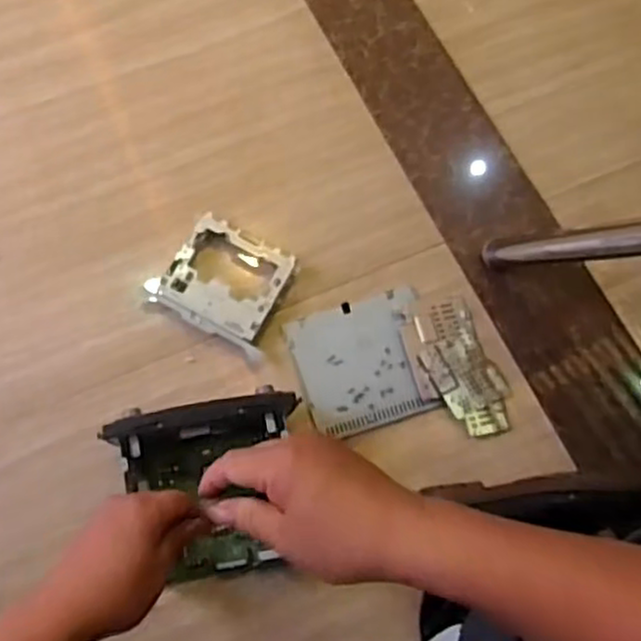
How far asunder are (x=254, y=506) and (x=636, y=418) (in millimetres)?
675

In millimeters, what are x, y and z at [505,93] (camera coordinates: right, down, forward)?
(260, -332, 1085)

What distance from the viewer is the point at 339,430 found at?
90.6 centimetres

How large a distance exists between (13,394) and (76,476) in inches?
5.27

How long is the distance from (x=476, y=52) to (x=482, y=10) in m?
0.070

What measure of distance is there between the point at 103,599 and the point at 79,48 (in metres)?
0.848

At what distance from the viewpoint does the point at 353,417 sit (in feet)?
2.992

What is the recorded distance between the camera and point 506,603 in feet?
1.268

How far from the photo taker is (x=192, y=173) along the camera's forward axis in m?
0.984

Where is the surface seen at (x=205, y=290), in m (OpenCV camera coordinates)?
(-0.151, -0.038, 0.908)

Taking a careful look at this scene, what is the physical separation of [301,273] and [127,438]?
12.76 inches

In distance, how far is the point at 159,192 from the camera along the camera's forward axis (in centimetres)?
97.1

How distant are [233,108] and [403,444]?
1.692ft

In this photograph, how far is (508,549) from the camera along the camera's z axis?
0.391 m

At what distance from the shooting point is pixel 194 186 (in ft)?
3.205

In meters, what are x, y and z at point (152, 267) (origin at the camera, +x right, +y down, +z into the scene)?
(-0.226, -0.070, 0.931)

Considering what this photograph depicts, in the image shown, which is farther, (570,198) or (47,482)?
(570,198)

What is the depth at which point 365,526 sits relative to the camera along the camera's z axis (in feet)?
1.334

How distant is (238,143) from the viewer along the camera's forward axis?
3.282 ft
